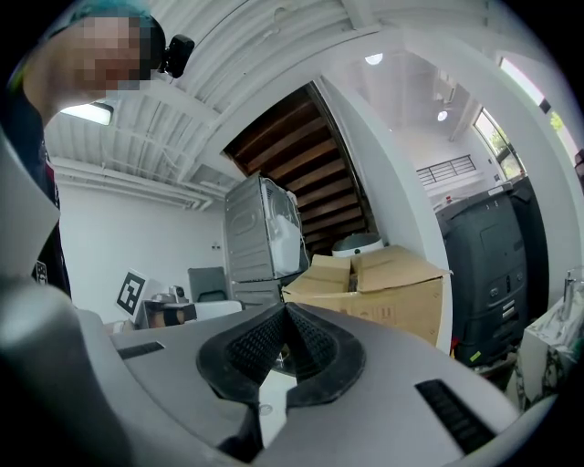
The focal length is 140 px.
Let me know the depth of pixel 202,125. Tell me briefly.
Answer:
1.19 m from the camera.
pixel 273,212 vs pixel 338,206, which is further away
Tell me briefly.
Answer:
It's pixel 338,206.
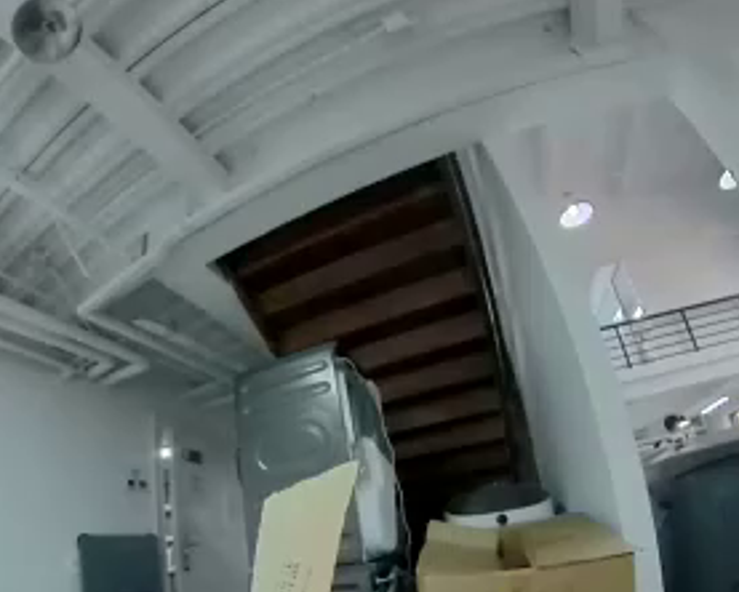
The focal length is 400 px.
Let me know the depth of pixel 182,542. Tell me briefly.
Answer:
2.40 m from the camera.
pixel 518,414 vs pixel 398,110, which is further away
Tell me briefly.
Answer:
It's pixel 518,414.
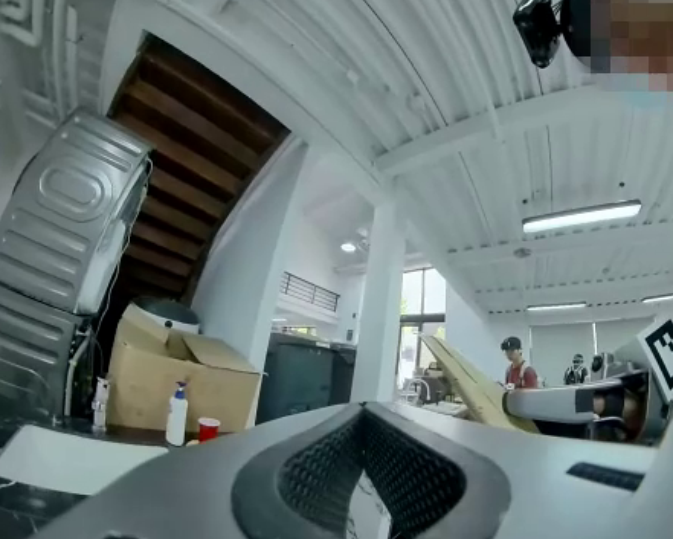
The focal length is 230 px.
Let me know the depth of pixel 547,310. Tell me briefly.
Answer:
3.72 m from the camera.
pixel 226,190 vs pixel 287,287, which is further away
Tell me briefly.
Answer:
It's pixel 287,287.
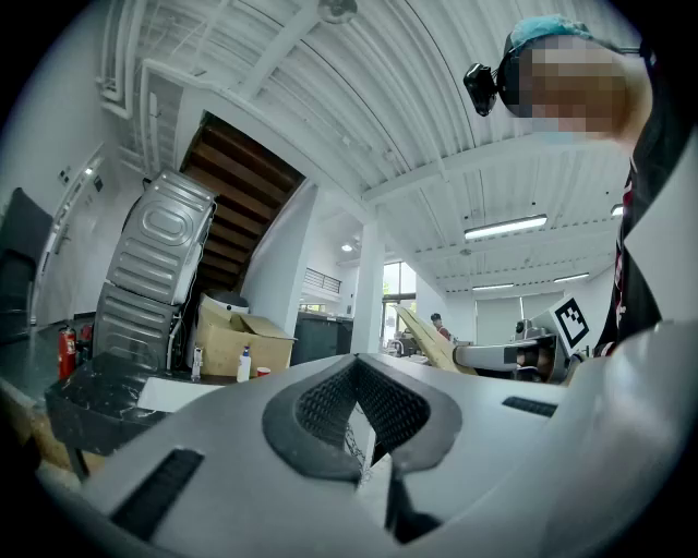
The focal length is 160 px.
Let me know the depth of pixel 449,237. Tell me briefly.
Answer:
2.66 m from the camera.
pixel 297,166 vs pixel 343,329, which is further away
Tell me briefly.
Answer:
It's pixel 343,329.
